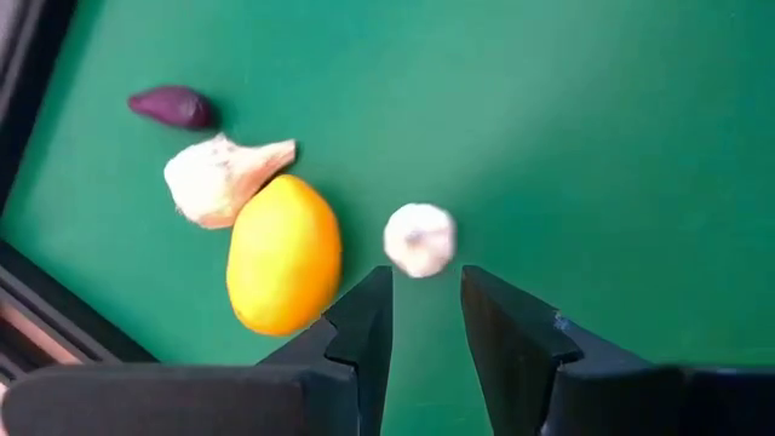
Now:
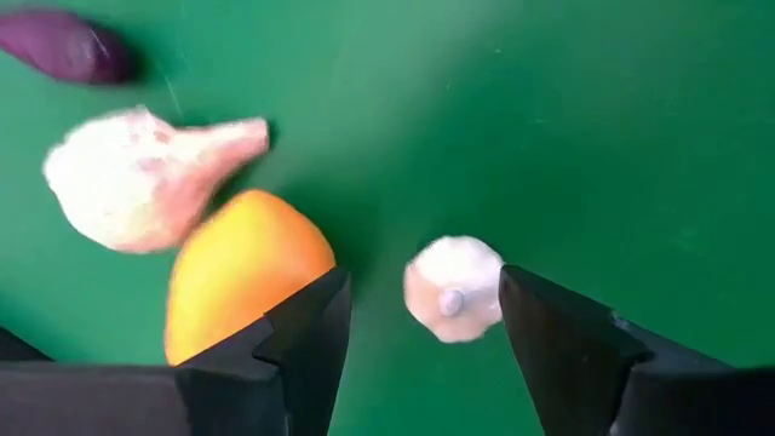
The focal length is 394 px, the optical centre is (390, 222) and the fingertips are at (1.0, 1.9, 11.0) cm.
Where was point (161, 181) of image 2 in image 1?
[229, 175]
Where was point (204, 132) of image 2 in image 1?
[256, 148]
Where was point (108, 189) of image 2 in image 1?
[198, 179]
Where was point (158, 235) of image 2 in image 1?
[225, 209]
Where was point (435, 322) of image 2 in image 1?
[404, 255]
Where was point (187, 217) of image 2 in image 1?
[242, 200]
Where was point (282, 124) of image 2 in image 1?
[305, 145]
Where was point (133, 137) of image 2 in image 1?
[214, 150]
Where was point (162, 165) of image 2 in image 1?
[230, 166]
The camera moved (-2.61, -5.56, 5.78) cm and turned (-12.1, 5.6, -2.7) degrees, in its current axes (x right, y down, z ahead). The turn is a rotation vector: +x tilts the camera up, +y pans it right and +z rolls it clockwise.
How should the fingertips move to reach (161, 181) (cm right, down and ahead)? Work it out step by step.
Same point in image 1: (229, 175)
Lens distortion: small
Corrected for the turn = (229, 175) rotated by (12.1, -5.6, 2.7) degrees = (177, 73)
Parallax in y = 73 - 181 = -108 px
Pixels from centre = 73 - 222 = -149 px
Depth = (focal length · move down - pixels from centre · move ahead) / parallax = (394 · (-5.56) - (-149) · 5.78) / (-108) = (-2190.64 - (-861.22)) / (-108) = -1329.42 / (-108) = 12.3 cm
Right of the camera = (x - centre x) · depth / focal length = (161 - 390) · 12.3 / 394 = -7.1 cm
Down from the camera = (y - centre y) · depth / focal length = (181 - 222) · 12.3 / 394 = -1.3 cm
From the fingertips = (right, down, depth) - fingertips = (-7.1, -1.3, 12.3) - (1.0, 1.9, 11.0) = (-8.1, -3.2, 1.3) cm
Is that point where the fingertips would close? no
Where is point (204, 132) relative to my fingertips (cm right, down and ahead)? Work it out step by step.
Same point in image 1: (256, 148)
Lens distortion: small
Corrected for the turn = (256, 148) rotated by (12.1, -5.6, 2.7) degrees = (206, 44)
Parallax in y = 44 - 132 = -88 px
Pixels from centre = 44 - 222 = -178 px
Depth = (focal length · move down - pixels from centre · move ahead) / parallax = (394 · (-5.56) - (-178) · 5.78) / (-88) = (-2190.64 - (-1028.84)) / (-88) = -1161.8 / (-88) = 13.2 cm
Right of the camera = (x - centre x) · depth / focal length = (204 - 390) · 13.2 / 394 = -6.2 cm
Down from the camera = (y - centre y) · depth / focal length = (132 - 222) · 13.2 / 394 = -3.0 cm
From the fingertips = (right, down, depth) - fingertips = (-6.2, -3.0, 13.2) - (1.0, 1.9, 11.0) = (-7.2, -4.9, 2.2) cm
Is that point where the fingertips would close? no
